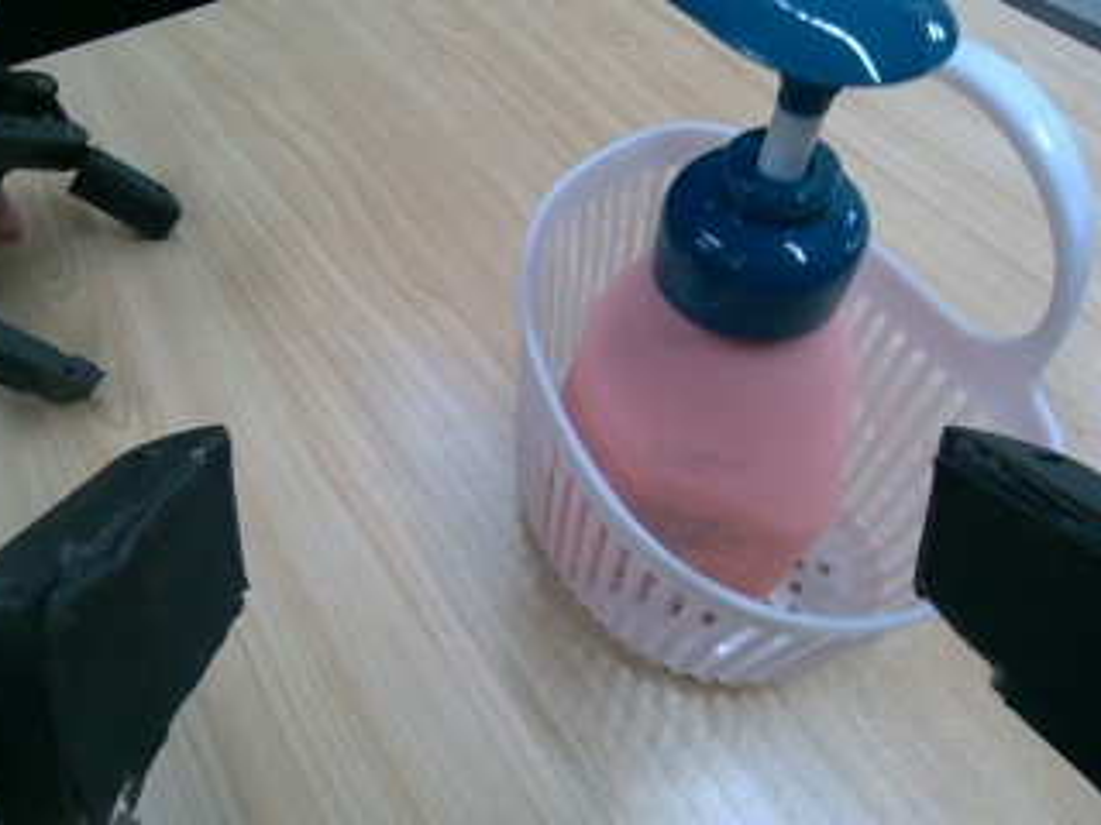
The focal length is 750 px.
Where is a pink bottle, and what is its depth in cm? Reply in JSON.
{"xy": [707, 386], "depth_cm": 14.7}
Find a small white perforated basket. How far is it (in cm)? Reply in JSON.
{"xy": [944, 372], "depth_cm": 17.3}
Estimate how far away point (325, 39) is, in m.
0.402
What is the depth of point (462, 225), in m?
0.322
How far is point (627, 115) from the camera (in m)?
0.362
